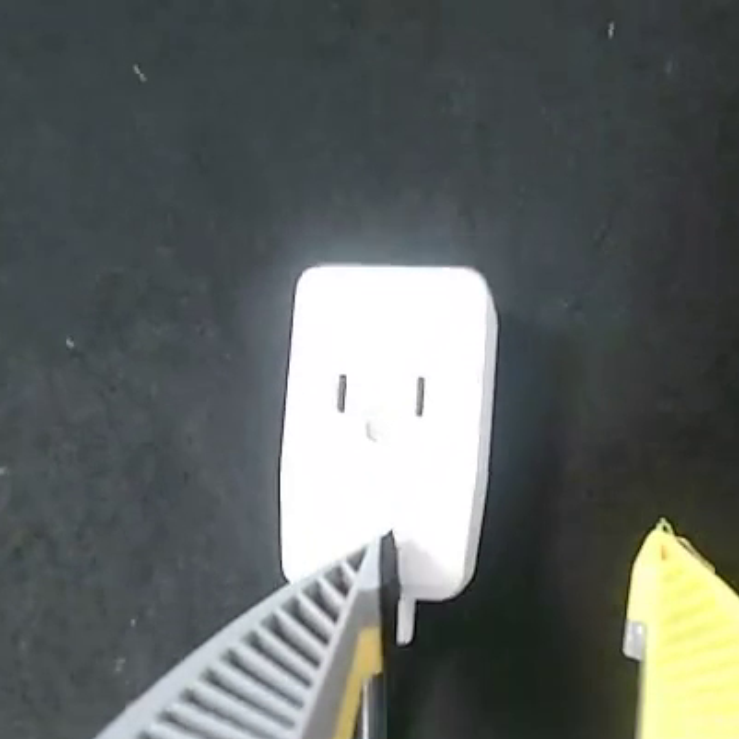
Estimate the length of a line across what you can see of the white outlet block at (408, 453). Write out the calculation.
True size ≈ 3.4 cm
Endpoints: (282, 444), (488, 459)
Apparent size = √((488 - 282)² + (459 - 444)²) = 207 px
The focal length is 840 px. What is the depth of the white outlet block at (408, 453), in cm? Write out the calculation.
Depth = focal length × true size / apparent size = 840 × 3.4 / 207 = 13.8 cm
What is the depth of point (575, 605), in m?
0.141
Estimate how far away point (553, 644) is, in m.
0.140
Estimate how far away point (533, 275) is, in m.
0.155
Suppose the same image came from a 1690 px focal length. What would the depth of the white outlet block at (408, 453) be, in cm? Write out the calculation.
Depth = focal length × true size / apparent size = 1690 × 3.4 / 207 = 27.8 cm
